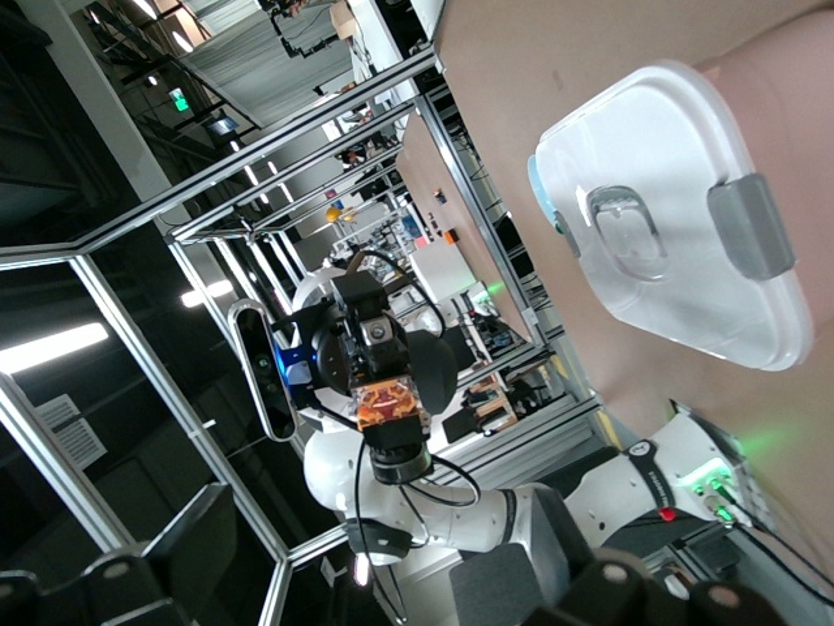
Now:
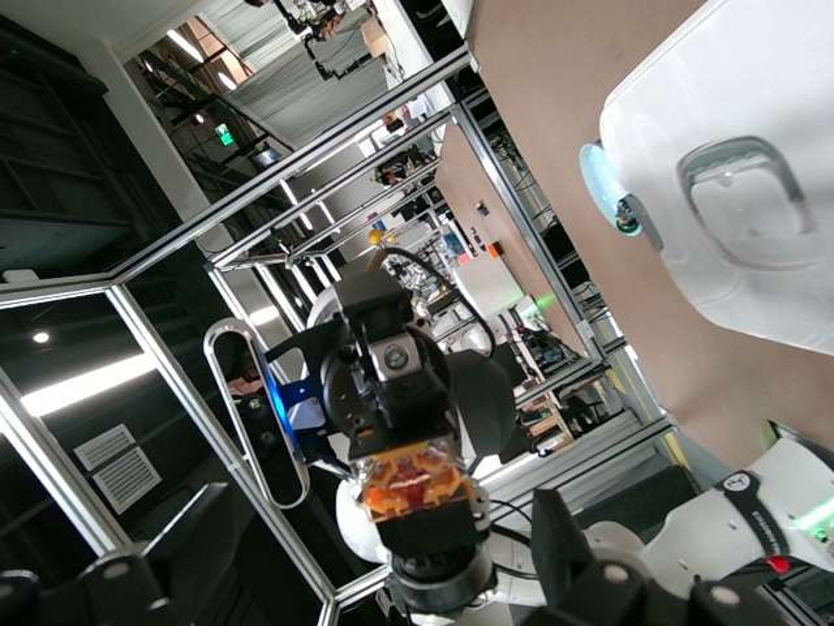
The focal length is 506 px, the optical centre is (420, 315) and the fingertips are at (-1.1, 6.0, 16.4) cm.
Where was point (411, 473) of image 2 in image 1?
[386, 398]
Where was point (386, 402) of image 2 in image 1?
[372, 357]
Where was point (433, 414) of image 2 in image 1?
[400, 365]
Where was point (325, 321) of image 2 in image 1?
[314, 304]
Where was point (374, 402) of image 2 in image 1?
[359, 363]
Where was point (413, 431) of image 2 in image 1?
[388, 373]
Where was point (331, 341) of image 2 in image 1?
[321, 318]
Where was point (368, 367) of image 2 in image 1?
[358, 336]
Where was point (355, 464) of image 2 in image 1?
[355, 391]
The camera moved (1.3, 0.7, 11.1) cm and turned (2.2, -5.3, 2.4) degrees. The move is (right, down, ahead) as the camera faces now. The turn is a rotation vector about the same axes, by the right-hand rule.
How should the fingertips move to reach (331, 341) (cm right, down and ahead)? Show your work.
Match in image 1: (321, 318)
Lens distortion: small
With the camera's turn undone = (321, 318) rotated by (-2.2, 5.3, -2.4) degrees = (369, 340)
Disparity in x = 369 − 331 = 38 px
Pixels from centre = 369 − 420 = -51 px
Depth = (focal length × move right − pixels from centre × move ahead) ÷ disparity = (506 × 1.3 − (-51) × 11.1) ÷ 38 = (657.8 − (-566.1)) ÷ 38 = 1223.9 ÷ 38 = 32.2 cm
Right of the camera = (x − centre x) × depth ÷ focal length = (331 − 420) × 32.2 ÷ 506 = -5.7 cm
Down from the camera = (y − centre y) × depth ÷ focal length = (341 − 315) × 32.2 ÷ 506 = 1.7 cm
From the fingertips = (right, down, depth) − fingertips = (-5.7, 1.7, 32.2) − (-1.1, 6.0, 16.4) = (-4.6, -4.3, 15.8) cm
Between the fingers? no
